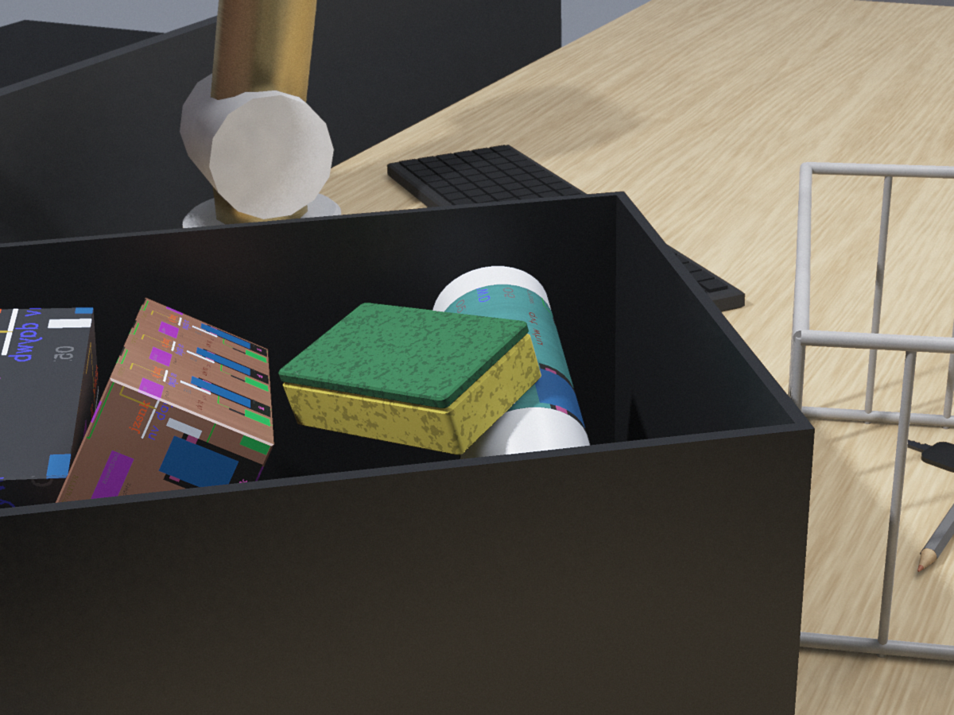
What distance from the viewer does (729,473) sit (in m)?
0.59

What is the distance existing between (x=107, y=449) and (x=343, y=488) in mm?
103

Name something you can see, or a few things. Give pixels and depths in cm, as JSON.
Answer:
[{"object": "sponge", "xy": [412, 376], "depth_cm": 68.7}]

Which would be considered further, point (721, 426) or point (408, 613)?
point (721, 426)

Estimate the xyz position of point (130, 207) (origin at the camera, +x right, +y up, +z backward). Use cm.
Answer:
(-35.1, 15.2, -151.0)

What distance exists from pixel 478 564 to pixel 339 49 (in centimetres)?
130.7

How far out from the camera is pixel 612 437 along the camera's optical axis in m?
0.91

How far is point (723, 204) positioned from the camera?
4.396ft

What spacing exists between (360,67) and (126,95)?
43.7 centimetres

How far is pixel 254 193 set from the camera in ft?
3.90

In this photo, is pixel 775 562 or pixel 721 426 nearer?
pixel 775 562

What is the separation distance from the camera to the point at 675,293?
0.74m

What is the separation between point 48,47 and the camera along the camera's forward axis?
6196mm

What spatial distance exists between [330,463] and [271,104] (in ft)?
1.28

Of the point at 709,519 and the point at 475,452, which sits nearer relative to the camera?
the point at 709,519

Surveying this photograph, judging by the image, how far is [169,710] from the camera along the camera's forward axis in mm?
589

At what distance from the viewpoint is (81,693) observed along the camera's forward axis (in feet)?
1.90

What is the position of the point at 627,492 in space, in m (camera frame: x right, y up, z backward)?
(0.059, -0.053, -0.582)
